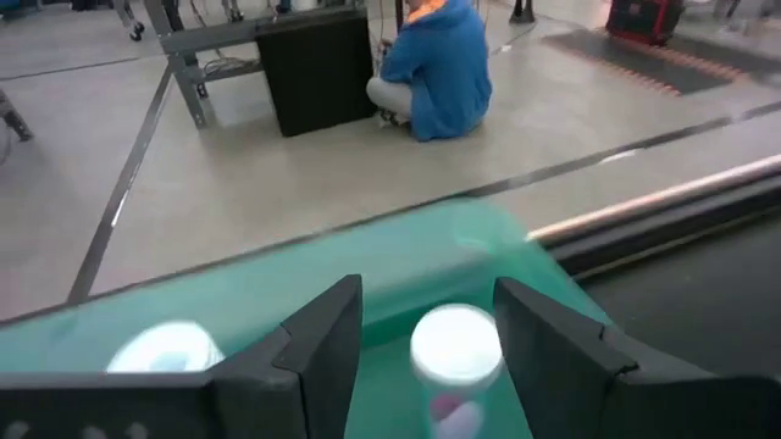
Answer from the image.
Q1. Tell me the horizontal and vertical moves to align the end effector with the white-capped bottle located at (454, 348). Roughly is fine.
A1. Right: 7 millimetres, down: 16 millimetres.

